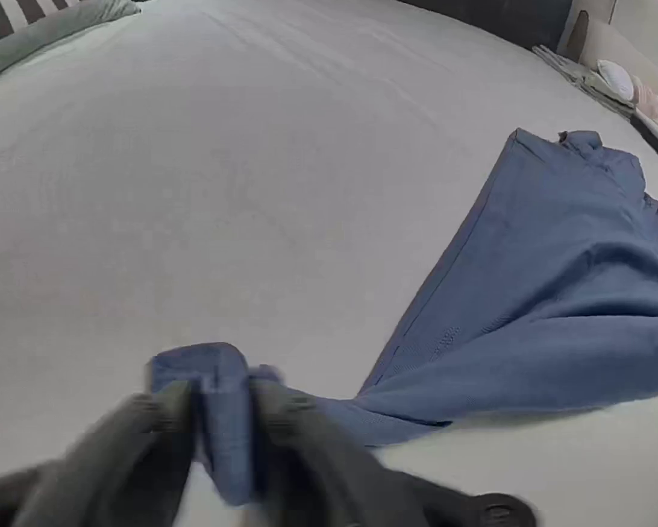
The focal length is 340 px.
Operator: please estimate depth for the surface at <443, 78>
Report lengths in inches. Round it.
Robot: around 16 in
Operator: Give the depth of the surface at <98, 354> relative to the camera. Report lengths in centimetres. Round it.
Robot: around 11 cm
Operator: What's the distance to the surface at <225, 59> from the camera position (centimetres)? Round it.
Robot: around 31 cm
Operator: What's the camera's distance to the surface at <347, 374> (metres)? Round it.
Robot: around 0.14 m
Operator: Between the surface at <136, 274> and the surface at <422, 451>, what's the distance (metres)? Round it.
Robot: around 0.15 m
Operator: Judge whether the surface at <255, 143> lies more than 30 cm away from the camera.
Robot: no
